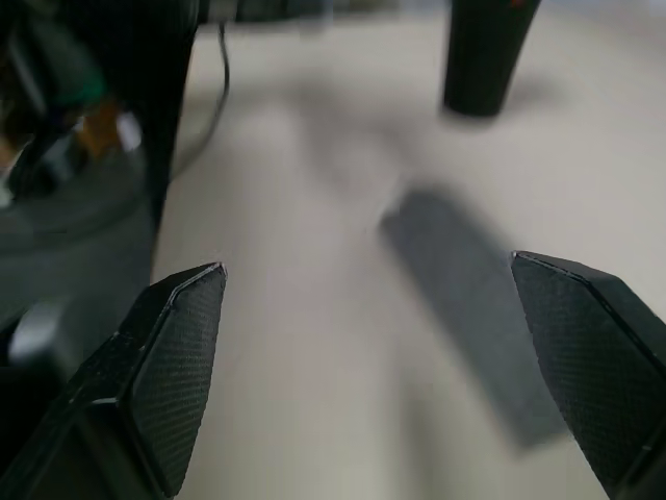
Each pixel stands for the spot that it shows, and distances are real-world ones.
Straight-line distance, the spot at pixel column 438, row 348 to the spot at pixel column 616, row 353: 163mm.
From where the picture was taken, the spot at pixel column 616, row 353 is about 64mm away.
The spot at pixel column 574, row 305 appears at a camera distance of 76mm.
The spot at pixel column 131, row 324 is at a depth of 66mm.
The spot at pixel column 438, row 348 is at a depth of 222mm.
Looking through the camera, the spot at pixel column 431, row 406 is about 198mm away.
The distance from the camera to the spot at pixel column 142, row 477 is 60mm.
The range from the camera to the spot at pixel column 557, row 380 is 82mm.
